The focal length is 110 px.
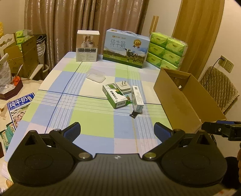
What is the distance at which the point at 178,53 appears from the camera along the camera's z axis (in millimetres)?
610

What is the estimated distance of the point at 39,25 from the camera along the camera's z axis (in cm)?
109.3

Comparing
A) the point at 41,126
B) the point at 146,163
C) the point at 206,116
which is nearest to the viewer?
the point at 146,163

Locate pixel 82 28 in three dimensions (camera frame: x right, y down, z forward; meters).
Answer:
(-0.462, -0.878, 1.224)

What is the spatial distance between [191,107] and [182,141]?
272mm

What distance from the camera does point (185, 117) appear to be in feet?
1.04

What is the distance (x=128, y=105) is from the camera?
0.44 m

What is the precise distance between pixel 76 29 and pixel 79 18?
0.18 meters

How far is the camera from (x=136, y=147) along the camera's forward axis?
308mm

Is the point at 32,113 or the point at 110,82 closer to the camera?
the point at 32,113

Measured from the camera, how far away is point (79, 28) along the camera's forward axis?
3.978ft

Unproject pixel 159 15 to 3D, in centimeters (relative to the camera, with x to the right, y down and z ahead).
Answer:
(40.1, -76.3, 82.2)

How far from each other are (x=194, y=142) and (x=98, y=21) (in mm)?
1537

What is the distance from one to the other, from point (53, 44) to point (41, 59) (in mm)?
273

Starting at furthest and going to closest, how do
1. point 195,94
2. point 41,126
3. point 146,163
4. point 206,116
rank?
point 195,94 > point 206,116 > point 41,126 > point 146,163

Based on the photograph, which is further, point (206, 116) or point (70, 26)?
point (70, 26)

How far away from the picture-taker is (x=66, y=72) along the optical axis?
533 millimetres

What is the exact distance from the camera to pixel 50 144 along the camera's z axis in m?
0.08

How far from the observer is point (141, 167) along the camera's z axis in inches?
1.98

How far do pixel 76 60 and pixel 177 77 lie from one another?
0.58 metres

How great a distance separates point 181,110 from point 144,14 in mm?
1407

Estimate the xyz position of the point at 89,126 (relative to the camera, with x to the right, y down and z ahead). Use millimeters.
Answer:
(-89, 95, 339)

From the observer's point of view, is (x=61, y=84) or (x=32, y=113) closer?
(x=32, y=113)
